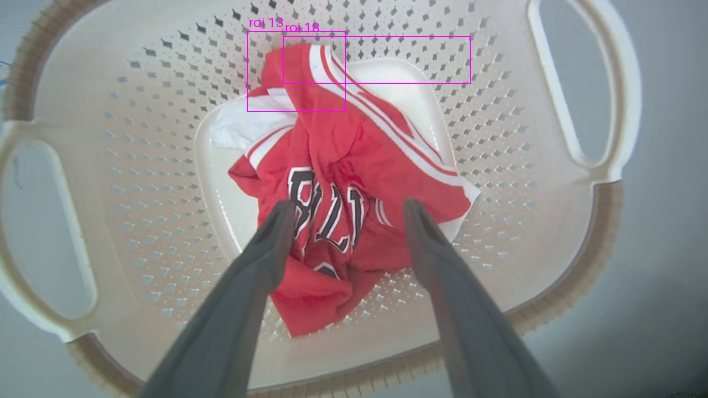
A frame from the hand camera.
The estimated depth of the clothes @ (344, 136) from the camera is 17.0 cm.
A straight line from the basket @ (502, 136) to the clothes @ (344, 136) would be 11.9 cm long.
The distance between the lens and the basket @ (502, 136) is 20.1 cm.
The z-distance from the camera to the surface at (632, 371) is 30.5 cm.
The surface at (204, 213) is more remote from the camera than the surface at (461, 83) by 4.6 cm.
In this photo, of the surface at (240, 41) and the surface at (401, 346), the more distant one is the surface at (240, 41).
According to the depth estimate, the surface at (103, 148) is 18.0 cm from the camera.
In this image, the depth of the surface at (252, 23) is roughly 19.4 cm.
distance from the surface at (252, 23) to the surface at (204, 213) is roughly 17.7 cm
